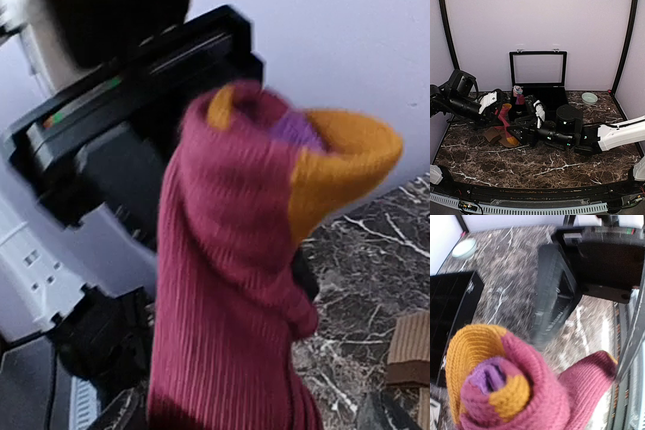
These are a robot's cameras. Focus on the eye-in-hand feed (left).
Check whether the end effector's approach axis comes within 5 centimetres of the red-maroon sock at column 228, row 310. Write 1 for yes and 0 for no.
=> 1
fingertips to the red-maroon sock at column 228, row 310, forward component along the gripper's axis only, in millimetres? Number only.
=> 13
